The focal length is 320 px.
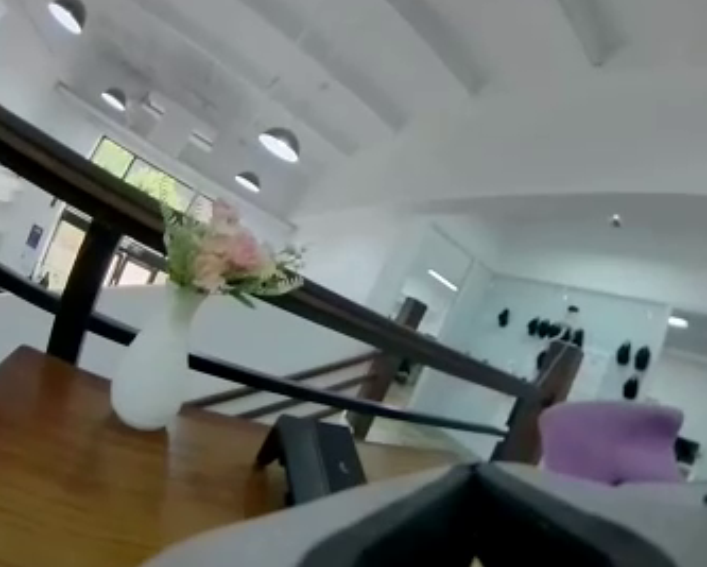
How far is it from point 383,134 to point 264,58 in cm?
216.0

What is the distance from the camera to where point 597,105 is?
2.011m

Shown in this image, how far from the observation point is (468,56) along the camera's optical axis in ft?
10.994

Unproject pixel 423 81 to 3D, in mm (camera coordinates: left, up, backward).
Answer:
(-776, 2730, -3916)

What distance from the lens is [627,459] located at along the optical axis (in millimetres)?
149

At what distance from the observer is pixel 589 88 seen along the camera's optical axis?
2184 mm

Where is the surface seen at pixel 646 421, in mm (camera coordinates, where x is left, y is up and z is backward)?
(-204, -101, -152)

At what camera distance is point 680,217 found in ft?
4.332

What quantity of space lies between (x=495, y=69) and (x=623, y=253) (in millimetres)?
3177

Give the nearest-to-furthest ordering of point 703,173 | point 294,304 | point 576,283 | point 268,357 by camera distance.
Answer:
point 294,304 → point 703,173 → point 268,357 → point 576,283

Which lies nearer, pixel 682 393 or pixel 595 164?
pixel 595 164

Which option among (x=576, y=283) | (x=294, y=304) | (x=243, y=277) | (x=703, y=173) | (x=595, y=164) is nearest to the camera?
(x=243, y=277)

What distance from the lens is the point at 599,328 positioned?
3.733 m

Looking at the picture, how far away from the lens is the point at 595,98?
2.067 m

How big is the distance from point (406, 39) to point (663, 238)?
4.424m

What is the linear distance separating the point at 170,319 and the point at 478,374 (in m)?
1.098

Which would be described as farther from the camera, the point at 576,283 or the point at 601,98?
the point at 576,283

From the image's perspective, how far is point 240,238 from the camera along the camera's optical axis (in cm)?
51.2

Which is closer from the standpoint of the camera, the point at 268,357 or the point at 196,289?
the point at 196,289

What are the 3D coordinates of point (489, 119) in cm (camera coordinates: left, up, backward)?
(-135.5, 182.2, -307.1)

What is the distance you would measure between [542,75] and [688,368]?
4.420m

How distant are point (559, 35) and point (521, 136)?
4.344 feet

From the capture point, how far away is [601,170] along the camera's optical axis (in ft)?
5.595
